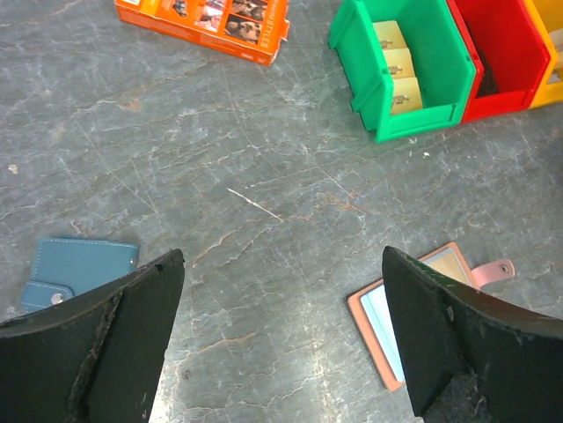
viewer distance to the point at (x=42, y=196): 32.4 cm
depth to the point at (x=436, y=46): 41.4 cm
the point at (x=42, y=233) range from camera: 31.6 cm
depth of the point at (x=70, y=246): 30.4 cm
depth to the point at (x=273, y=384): 33.2 cm
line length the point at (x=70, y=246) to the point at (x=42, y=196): 6.3 cm
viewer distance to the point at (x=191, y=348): 32.3 cm
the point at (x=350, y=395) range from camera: 34.7 cm
